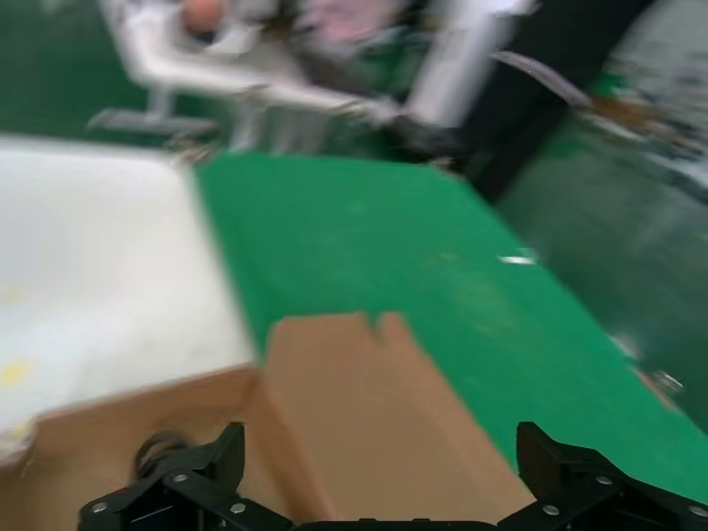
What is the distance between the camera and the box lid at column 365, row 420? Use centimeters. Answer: 41.6cm
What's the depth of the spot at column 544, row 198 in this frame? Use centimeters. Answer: 301.8cm
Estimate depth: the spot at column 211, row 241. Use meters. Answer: 0.568m
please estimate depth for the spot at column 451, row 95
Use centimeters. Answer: 210.9cm
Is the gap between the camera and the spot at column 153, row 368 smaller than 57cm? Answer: yes
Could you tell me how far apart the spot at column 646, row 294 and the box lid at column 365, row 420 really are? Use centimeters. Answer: 260.0cm
